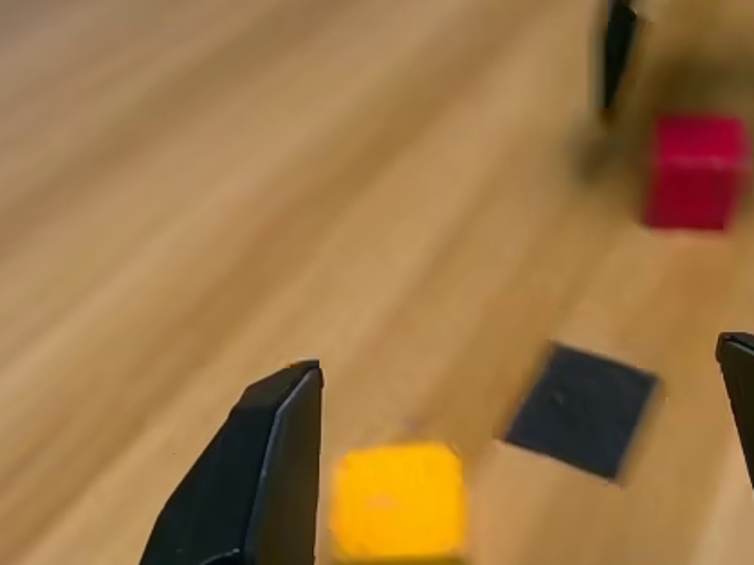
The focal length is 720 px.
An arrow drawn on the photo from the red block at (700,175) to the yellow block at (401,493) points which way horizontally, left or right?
Left.
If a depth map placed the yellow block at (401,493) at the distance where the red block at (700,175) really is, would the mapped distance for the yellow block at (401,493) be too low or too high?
Too high.
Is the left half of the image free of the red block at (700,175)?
Yes.
